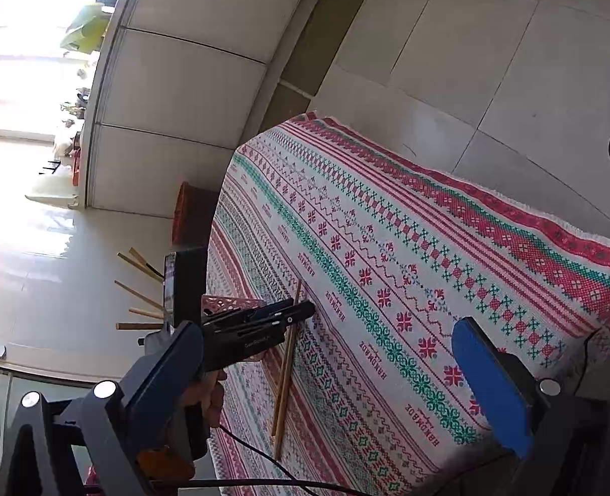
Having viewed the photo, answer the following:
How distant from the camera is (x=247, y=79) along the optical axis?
1139 mm

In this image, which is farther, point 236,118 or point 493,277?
point 236,118

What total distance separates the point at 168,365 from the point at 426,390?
18.1 cm

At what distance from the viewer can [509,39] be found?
35.8 centimetres

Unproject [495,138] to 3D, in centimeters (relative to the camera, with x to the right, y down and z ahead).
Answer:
(30.3, -17.5, 40.6)

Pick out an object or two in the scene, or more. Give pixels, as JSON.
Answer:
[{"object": "large window", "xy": [22, 56]}]

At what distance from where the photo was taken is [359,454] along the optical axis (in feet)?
0.79

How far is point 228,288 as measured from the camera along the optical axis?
60.3 cm

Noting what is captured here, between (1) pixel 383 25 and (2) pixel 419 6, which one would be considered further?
(1) pixel 383 25

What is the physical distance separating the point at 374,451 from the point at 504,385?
0.696ft

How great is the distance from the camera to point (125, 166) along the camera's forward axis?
1.16 meters

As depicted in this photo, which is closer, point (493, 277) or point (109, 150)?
point (493, 277)

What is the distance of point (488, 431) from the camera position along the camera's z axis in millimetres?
151

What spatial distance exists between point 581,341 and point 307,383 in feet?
0.92

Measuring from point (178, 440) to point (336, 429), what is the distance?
158 mm

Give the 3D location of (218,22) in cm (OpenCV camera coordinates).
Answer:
(-35.4, -86.1, 93.2)

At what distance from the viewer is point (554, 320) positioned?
0.410 ft

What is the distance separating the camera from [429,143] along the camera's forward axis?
0.53 metres
